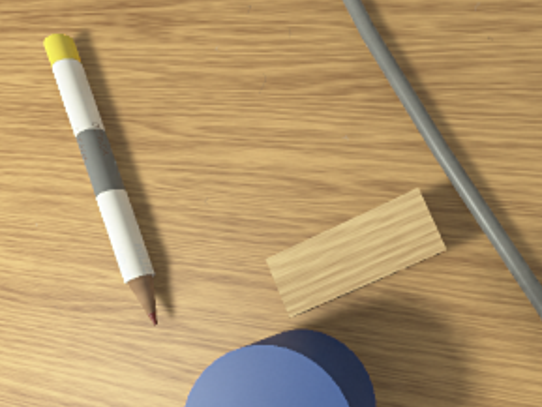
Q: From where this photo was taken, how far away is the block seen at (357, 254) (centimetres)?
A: 16.5
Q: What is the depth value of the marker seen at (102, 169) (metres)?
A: 0.213
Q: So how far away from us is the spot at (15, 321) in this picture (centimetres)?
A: 23.4
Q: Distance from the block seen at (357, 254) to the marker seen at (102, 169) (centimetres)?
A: 11.6
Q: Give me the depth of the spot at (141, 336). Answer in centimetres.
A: 20.9
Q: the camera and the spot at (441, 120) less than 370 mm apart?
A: yes
